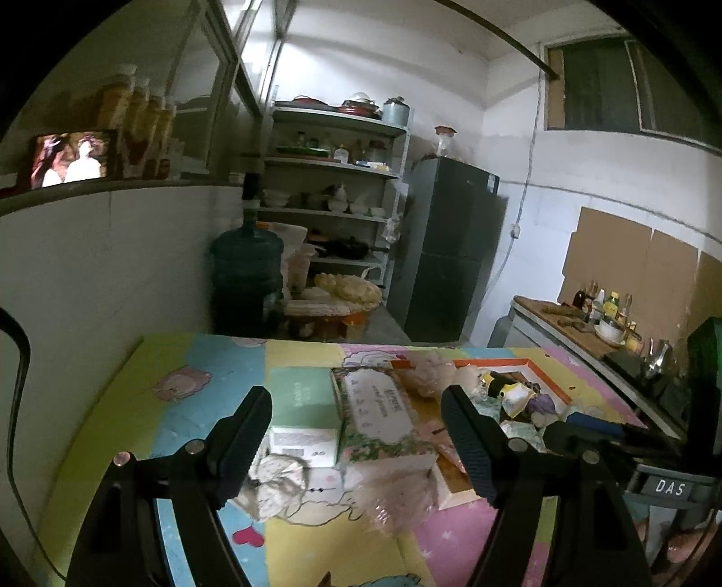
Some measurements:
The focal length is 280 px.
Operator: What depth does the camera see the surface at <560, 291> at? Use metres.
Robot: 1.435
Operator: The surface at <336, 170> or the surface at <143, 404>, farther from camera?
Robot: surface at <336, 170>
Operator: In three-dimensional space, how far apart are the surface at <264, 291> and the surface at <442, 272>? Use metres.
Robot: 1.458
